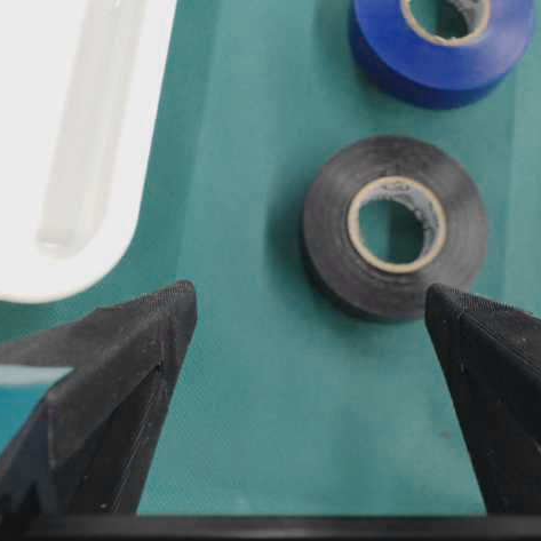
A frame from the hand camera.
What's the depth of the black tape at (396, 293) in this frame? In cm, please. 26.4 cm.
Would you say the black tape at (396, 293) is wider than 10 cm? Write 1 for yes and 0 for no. 0
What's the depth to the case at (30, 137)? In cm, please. 27.6 cm.
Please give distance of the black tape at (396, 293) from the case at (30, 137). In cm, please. 15.0 cm.
